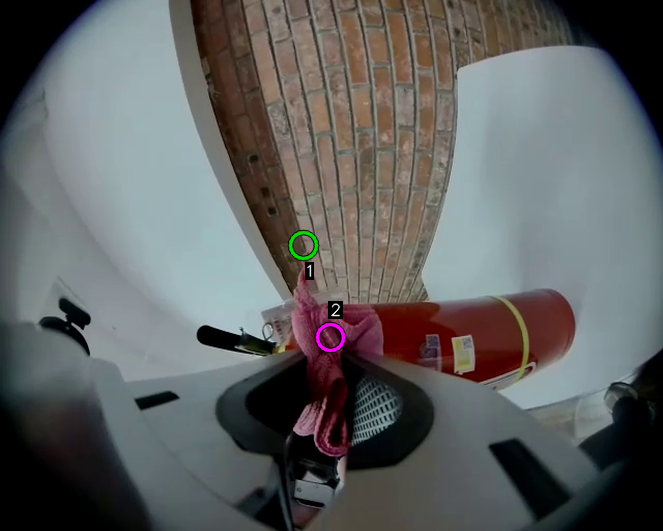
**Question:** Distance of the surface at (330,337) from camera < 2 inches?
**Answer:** No.

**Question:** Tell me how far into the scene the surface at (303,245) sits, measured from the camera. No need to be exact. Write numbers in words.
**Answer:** Twenty-six inches.

